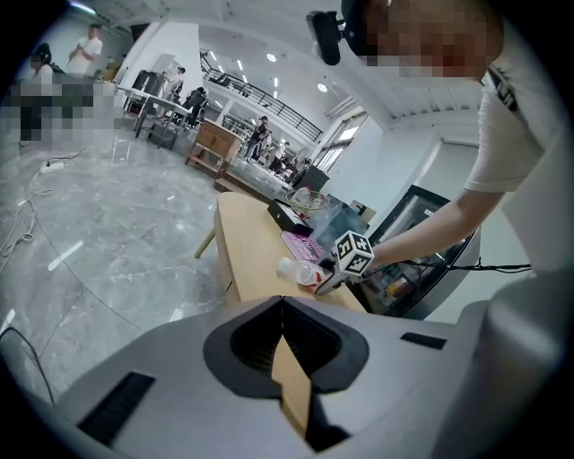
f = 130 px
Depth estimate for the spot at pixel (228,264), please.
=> 30.4 centimetres
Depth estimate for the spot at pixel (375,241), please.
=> 63.9 centimetres
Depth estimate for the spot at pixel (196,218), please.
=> 100.6 centimetres
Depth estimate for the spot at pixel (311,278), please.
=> 37.2 centimetres
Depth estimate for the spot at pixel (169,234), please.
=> 71.1 centimetres
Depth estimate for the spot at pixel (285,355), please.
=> 18.6 centimetres
